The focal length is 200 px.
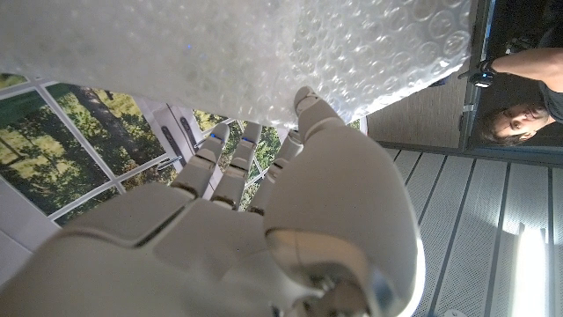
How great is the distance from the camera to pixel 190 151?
20.57 inches

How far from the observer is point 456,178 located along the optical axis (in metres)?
1.585

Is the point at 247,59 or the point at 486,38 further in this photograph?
the point at 486,38

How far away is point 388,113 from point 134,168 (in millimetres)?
2120

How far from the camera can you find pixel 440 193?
5.061 ft

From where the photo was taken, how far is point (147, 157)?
46.5 cm

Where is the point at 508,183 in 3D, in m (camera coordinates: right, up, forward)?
(1.625, -0.124, 1.422)

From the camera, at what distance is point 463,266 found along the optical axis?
1182mm

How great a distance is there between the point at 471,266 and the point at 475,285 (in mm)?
103

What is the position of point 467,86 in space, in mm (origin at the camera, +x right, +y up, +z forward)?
(1359, 541, 1459)

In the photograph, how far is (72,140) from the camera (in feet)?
1.257

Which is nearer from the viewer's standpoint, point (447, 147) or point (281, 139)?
point (281, 139)

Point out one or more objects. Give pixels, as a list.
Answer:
- person (521, 117)
- bubbly sheet (263, 53)

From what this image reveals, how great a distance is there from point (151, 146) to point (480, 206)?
1.958 meters

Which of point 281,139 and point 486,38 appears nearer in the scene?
point 281,139

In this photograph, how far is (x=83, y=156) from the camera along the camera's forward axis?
0.398 meters

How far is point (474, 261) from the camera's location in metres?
1.179

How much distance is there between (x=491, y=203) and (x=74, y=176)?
2.123 meters
